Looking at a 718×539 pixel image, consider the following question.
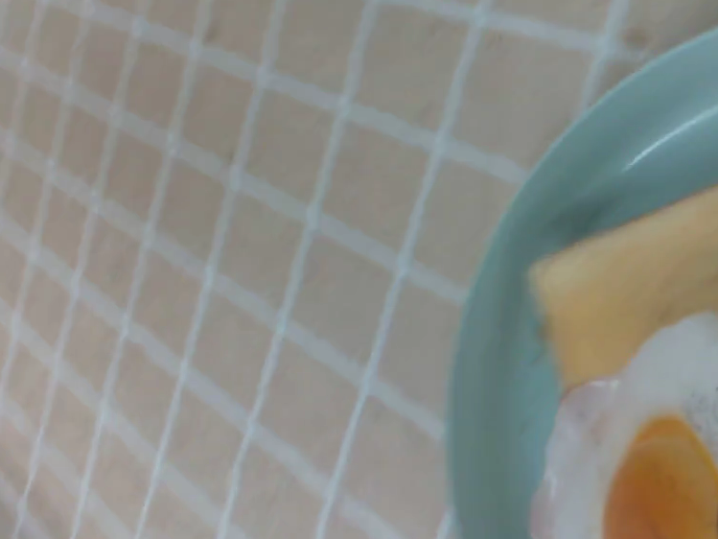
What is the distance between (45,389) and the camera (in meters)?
0.454

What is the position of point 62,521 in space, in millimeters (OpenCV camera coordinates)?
(-138, 118, 432)

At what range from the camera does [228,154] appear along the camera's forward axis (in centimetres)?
35.5

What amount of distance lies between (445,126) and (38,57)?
0.961 feet

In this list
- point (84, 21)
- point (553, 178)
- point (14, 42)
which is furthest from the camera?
point (14, 42)

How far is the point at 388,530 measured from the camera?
0.917 feet

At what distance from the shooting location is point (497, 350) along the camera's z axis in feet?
0.787

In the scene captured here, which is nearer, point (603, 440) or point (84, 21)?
point (603, 440)

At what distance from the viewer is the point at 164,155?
0.389 m

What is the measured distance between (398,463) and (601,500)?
12.9 centimetres

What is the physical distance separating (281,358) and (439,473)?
84 mm

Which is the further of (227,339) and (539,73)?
(227,339)

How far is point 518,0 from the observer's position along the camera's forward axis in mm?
255

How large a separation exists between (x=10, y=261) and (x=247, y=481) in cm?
22.7

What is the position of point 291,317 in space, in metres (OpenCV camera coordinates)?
(-0.024, 0.018, 0.321)

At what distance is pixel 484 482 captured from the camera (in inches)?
9.27

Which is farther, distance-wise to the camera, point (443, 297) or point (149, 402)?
point (149, 402)

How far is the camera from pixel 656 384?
0.485 ft

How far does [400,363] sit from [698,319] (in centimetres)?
14.5

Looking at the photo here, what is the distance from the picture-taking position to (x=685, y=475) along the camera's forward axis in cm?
13.8

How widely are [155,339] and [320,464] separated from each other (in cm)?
11.4

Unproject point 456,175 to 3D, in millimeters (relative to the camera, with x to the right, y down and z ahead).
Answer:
(30, -29, 268)

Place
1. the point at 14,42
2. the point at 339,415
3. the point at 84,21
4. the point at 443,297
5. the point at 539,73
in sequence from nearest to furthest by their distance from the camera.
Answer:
the point at 539,73, the point at 443,297, the point at 339,415, the point at 84,21, the point at 14,42
